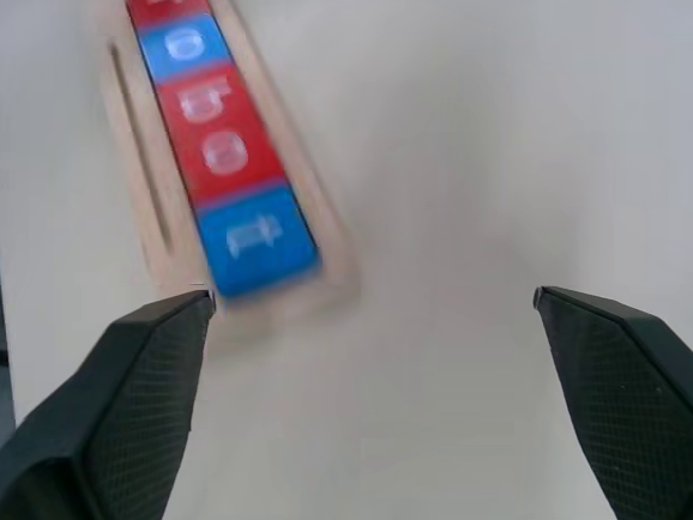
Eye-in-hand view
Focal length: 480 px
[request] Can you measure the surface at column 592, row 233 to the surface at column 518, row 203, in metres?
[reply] 0.027 m
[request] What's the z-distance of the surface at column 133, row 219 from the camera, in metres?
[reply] 0.165 m
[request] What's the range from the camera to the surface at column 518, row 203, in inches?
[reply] 6.6 in
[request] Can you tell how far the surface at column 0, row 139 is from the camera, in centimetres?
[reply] 19.2 cm
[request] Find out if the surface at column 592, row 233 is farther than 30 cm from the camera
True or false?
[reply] False
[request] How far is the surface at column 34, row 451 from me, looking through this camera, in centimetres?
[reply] 5.5 cm
